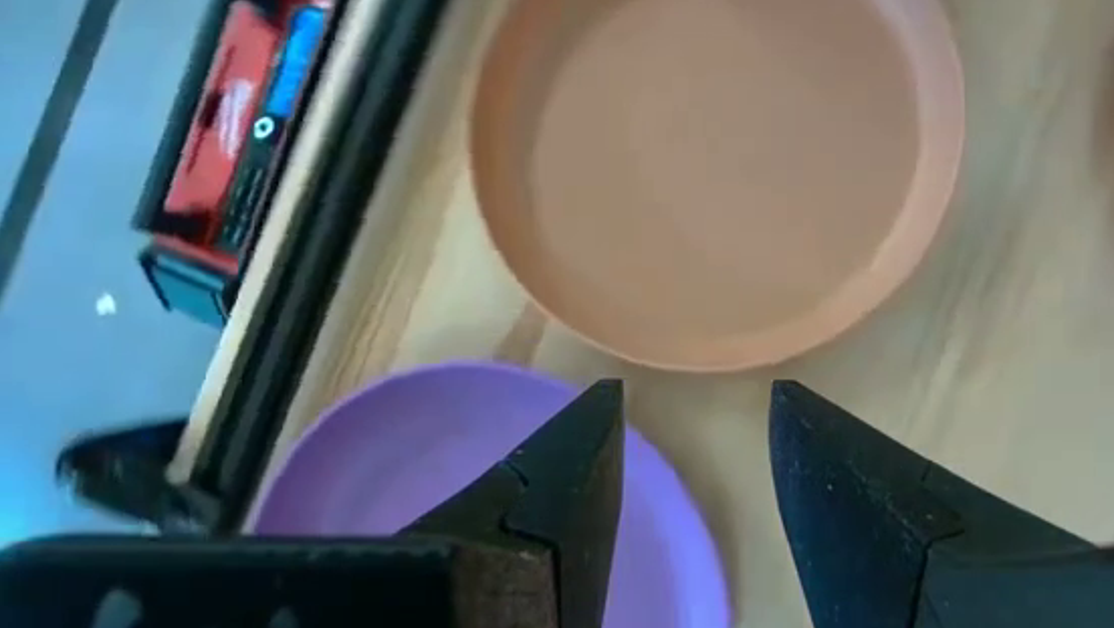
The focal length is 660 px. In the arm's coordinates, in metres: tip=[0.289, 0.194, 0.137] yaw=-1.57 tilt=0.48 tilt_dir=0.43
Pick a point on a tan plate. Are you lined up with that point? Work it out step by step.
Tan plate: at (719, 118)
Where the gripper would land: (754, 378)
Offset right in the picture: about -0.012 m
Offset up in the picture: about 0.104 m
Picture right, in the arm's axes = (cos(yaw), sin(yaw)) = (cos(-1.57), sin(-1.57)) = (0.001, -1.000)
Picture up, in the arm's axes = (-sin(yaw), cos(yaw)) = (1.000, 0.001)
Move = offset right * picture right + offset up * picture up = -0.012 * (0.001, -1.000) + 0.104 * (1.000, 0.001) = (0.104, 0.012) m
New position = tip + move = (0.289, 0.194) + (0.104, 0.012) = (0.393, 0.206) m
Distance to move = sqrt(0.104^2 + 0.012^2) = 0.105 m
Lined up (within 0.02 m)? 0.105 >= 0.02, so no
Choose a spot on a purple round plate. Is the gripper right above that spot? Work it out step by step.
Purple round plate: at (396, 449)
Where the gripper would land: (754, 378)
Offset right in the picture: about -0.143 m
Offset up in the picture: about -0.029 m
Picture right, in the arm's axes = (cos(yaw), sin(yaw)) = (cos(-1.57), sin(-1.57)) = (0.001, -1.000)
Picture up, in the arm's axes = (-sin(yaw), cos(yaw)) = (1.000, 0.001)
Move = offset right * picture right + offset up * picture up = -0.143 * (0.001, -1.000) + (-0.029) * (1.000, 0.001) = (-0.029, 0.143) m
New position = tip + move = (0.289, 0.194) + (-0.029, 0.143) = (0.260, 0.337) m
Distance to move = sqrt((-0.029)^2 + 0.143^2) = 0.146 m
Lined up (within 0.02 m)? 0.146 >= 0.02, so no
